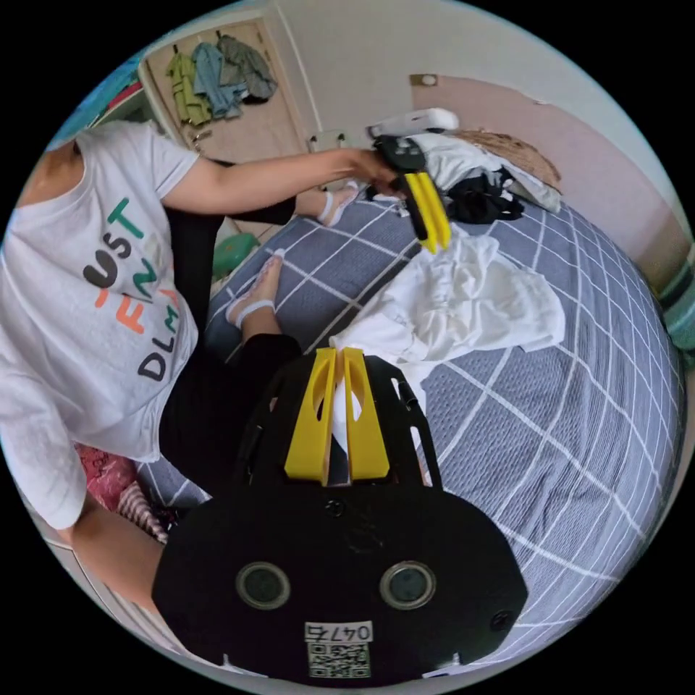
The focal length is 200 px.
Say which is nearer to the lens: the point at (232, 225) or the point at (325, 331).
=> point at (325, 331)
Say whether the point at (444, 462) is located less than 20 inches from the camera that shot this. Reply YES or NO.
=> YES.
When you look at this photo, can you tell me which of the two, the point at (371, 449) or the point at (218, 331), is positioned farther away from the camera that took it?
=> point at (218, 331)
